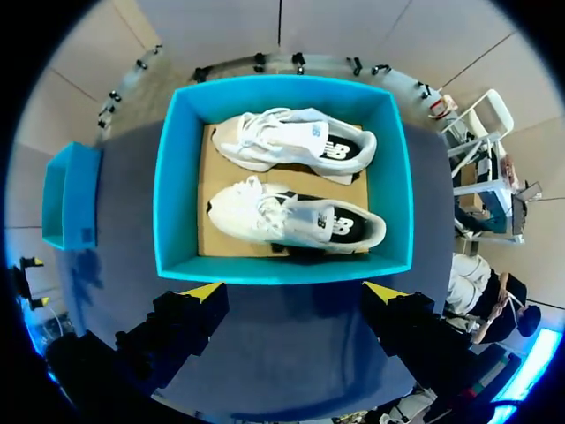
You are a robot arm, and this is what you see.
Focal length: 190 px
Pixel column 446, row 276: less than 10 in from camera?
No.

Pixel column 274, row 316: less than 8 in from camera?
No.

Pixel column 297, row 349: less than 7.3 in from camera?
No.

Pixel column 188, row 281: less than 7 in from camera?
No.

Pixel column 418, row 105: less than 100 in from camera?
Yes.

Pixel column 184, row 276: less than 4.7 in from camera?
No.

